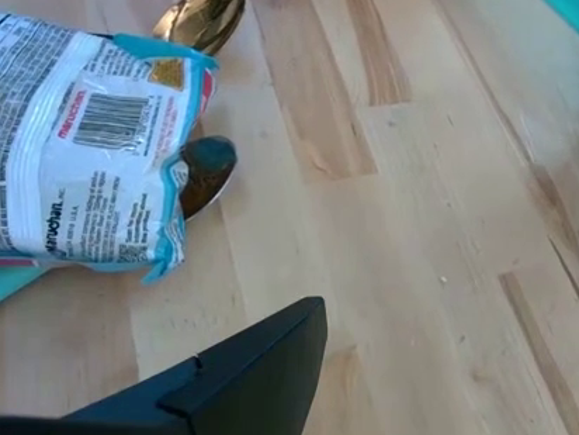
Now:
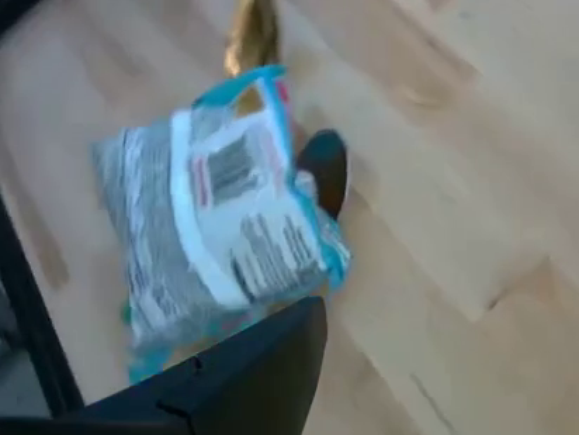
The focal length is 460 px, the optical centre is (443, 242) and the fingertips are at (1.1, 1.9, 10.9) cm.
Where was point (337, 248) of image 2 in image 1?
[174, 246]
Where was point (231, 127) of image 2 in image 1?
[137, 83]
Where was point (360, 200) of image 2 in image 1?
[219, 214]
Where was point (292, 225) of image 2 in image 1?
[145, 204]
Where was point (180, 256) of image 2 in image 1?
out of view
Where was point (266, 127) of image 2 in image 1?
[174, 106]
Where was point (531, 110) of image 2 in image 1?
[402, 224]
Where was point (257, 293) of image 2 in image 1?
[63, 246]
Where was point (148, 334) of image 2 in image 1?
out of view
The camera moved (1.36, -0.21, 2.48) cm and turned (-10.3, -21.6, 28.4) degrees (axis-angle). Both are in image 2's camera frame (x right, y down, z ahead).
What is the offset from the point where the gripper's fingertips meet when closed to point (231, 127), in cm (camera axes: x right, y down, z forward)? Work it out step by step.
Same point in image 1: (137, 83)
Lens distortion: small
Corrected for the turn = (137, 83) rotated by (10.3, 21.6, -28.4) degrees = (282, 134)
Parallax in x = 282 - 231 = 51 px
Pixels from centre = 282 - 443 = -161 px
Depth = (focal length × move right - pixels from centre × move ahead) / parallax = (460 × 1.36 - (-161) × 2.48) / 51 = (625.6 - (-399.28)) / 51 = 1024.88 / 51 = 20.1 cm
Right of the camera = (x - centre x) × depth / focal length = (231 - 443) × 20.1 / 460 = -9.3 cm
Down from the camera = (y - centre y) × depth / focal length = (127 - 242) × 20.1 / 460 = -5.0 cm
Offset = (right, down, depth) - fingertips = (-9.3, -5.0, 20.1) - (1.1, 1.9, 10.9) = (-10.4, -6.9, 9.2) cm
Between the fingers? no
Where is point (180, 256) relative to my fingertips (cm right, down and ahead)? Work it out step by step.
Same point in image 1: out of view, so can't triangulate
Depth by eye ≈ 18.4 cm
Right of the camera = (x - centre x) × depth / focal length = (180 - 443) × 18.4 / 460 = -10.5 cm
Down from the camera = (y - centre y) × depth / focal length = (256 - 242) × 18.4 / 460 = 0.6 cm
Offset = (right, down, depth) - fingertips = (-10.5, 0.6, 18.4) - (1.1, 1.9, 10.9) = (-11.6, -1.3, 7.5) cm
Between the fingers? no
